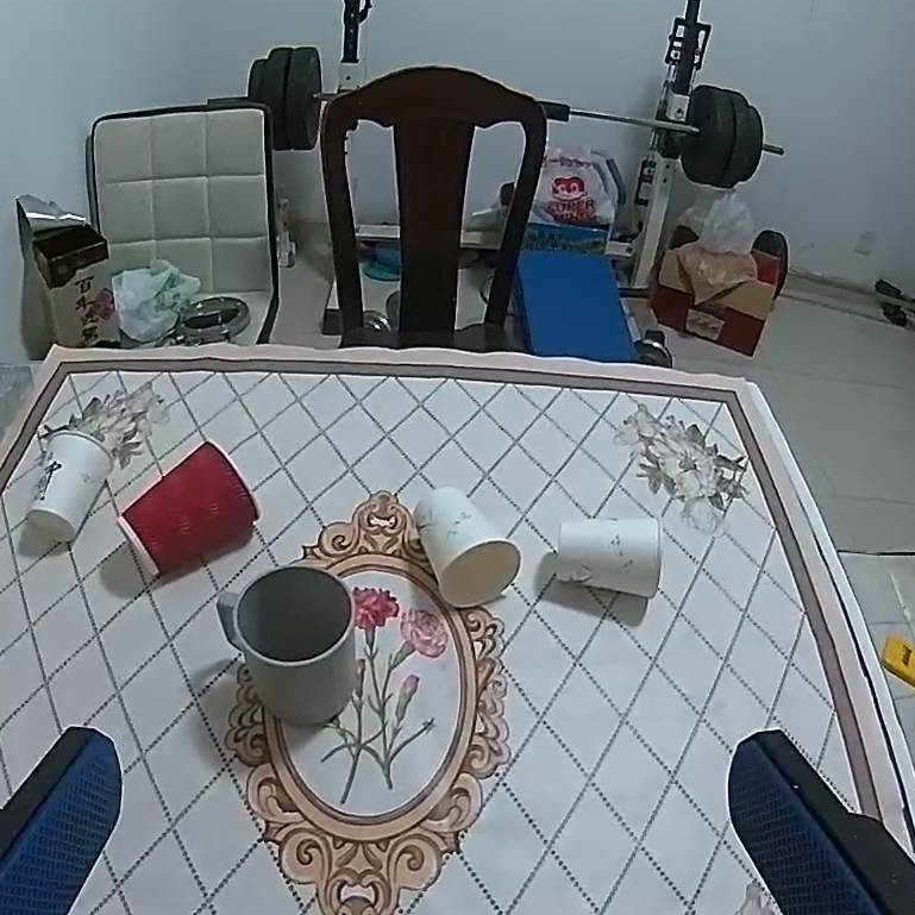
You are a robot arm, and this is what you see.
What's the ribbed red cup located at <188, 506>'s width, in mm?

Maybe 105mm.

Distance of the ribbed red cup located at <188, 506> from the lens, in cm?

60.8cm.

